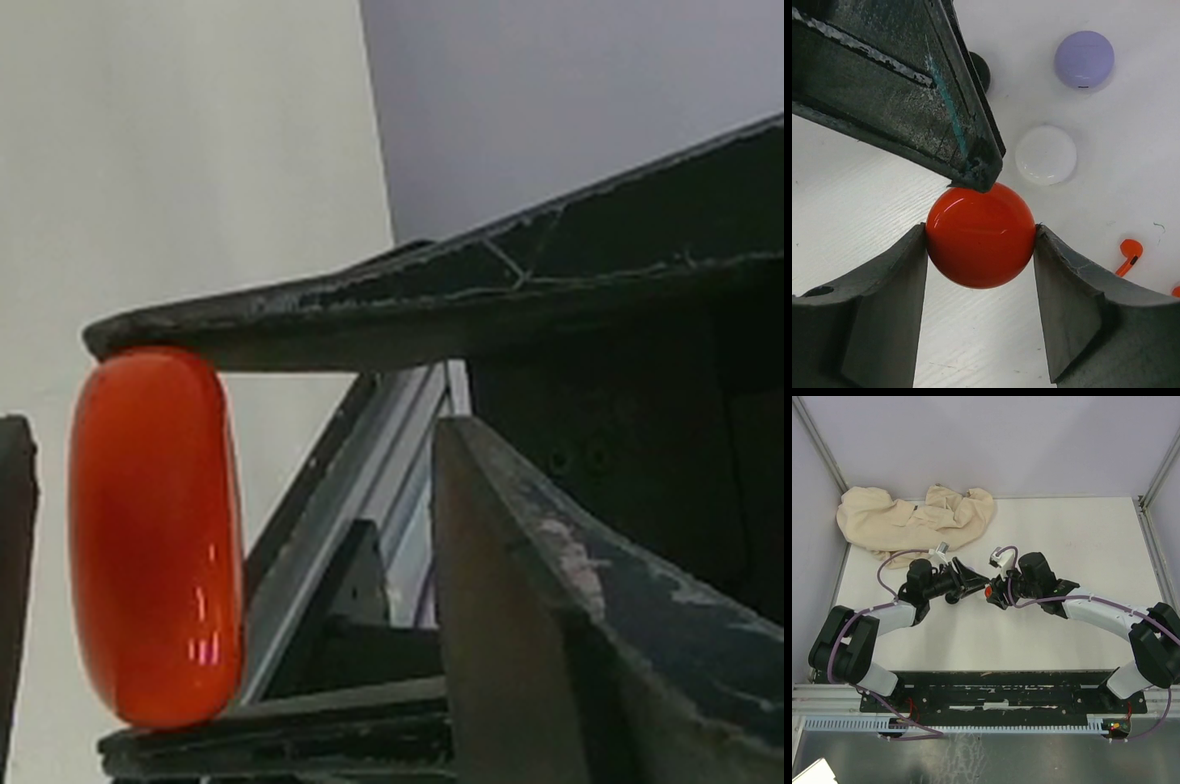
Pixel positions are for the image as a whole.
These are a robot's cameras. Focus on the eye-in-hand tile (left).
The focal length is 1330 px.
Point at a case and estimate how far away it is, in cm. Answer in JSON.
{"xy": [154, 538], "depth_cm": 15.5}
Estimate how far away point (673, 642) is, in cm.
8.5
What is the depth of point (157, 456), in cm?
15.8
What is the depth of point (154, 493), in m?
0.157
